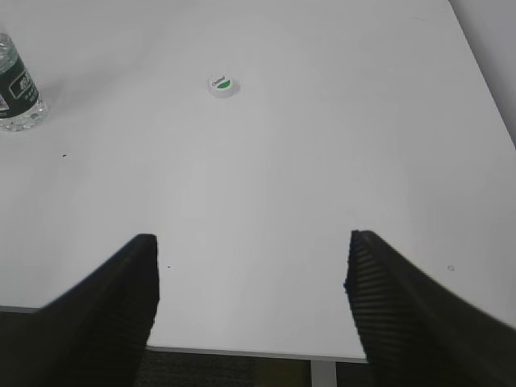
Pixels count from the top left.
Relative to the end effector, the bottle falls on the left.
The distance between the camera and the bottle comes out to 0.43m.
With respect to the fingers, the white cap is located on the left.
